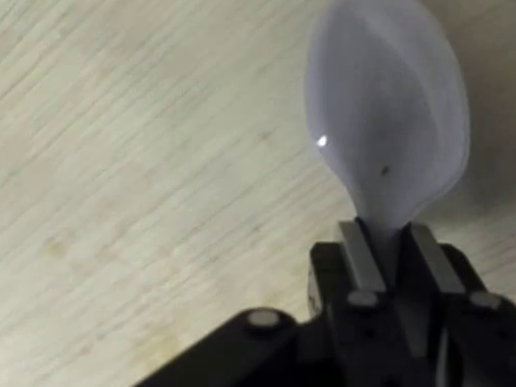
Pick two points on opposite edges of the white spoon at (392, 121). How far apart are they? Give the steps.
Actual size ≈ 3.8 cm
Endpoints: (323, 159), (463, 83)
Apparent size = √((463 - 323)² + (159 - 83)²) = 159 px
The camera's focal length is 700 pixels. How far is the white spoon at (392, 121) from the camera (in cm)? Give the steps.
Distance from the camera = focal length · actual size / apparent size = 700 · 3.8 / 159 = 16.7 cm
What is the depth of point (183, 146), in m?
0.202
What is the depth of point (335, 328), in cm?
11.4
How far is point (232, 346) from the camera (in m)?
0.114
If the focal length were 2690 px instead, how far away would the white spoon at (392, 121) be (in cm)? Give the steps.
Distance from the camera = focal length · actual size / apparent size = 2690 · 3.8 / 159 = 64.3 cm
